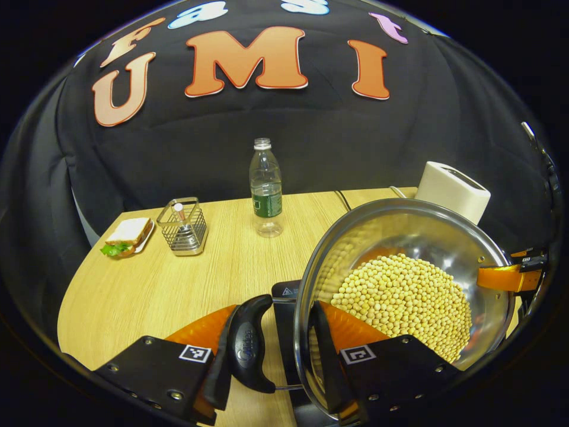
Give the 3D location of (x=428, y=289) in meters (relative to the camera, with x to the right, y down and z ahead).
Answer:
(0.177, 0.102, 0.163)

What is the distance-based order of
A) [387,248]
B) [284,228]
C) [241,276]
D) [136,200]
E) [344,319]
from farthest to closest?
[136,200] > [284,228] > [241,276] > [387,248] > [344,319]

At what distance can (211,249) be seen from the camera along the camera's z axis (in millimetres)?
378

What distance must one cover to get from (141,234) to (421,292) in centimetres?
57.2

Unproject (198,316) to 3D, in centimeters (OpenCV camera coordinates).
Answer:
(-13.4, 18.7, 23.7)

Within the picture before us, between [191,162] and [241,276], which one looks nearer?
[241,276]

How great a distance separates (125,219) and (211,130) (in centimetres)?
45.9

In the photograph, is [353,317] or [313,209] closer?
[353,317]

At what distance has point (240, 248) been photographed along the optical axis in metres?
0.38

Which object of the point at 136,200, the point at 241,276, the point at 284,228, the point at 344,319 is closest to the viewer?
the point at 344,319

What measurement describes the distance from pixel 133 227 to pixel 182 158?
296mm

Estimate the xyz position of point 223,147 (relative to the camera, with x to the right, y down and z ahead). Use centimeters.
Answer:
(-18.3, -22.9, 52.8)

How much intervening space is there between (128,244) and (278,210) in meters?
0.38

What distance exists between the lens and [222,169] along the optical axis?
576 millimetres

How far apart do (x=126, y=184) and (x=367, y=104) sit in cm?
94.3

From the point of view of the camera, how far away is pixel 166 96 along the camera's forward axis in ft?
1.26

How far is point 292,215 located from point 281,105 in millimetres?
357

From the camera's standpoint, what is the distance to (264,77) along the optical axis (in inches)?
15.71

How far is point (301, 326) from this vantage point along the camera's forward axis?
0.10 m

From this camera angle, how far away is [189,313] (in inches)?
9.50

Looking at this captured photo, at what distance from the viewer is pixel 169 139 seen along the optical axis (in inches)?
18.96

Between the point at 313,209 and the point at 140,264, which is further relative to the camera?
the point at 313,209

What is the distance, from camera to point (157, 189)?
23.24 inches
